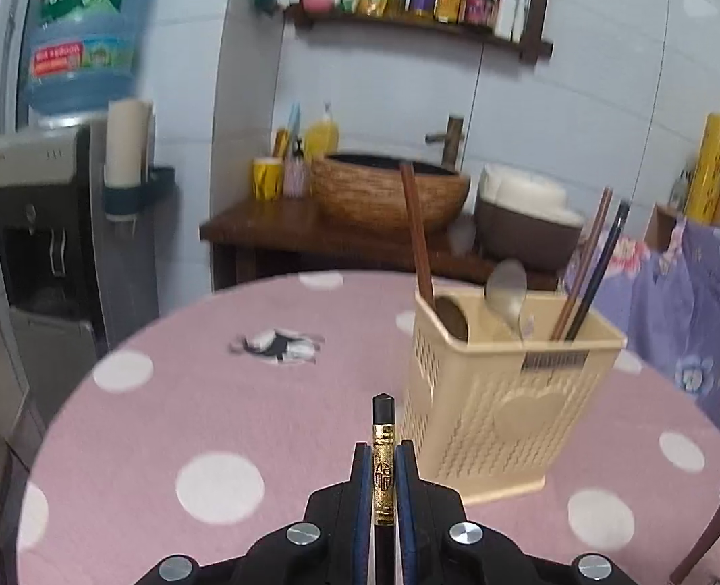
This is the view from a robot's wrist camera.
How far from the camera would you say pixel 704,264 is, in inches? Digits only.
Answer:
33.0
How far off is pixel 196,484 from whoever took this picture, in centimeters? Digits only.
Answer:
27.5
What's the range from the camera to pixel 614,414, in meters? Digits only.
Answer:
0.402
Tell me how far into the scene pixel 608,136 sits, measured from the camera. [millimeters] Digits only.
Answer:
1069
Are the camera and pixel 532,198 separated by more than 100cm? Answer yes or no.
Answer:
no
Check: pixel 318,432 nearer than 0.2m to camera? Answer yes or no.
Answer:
no
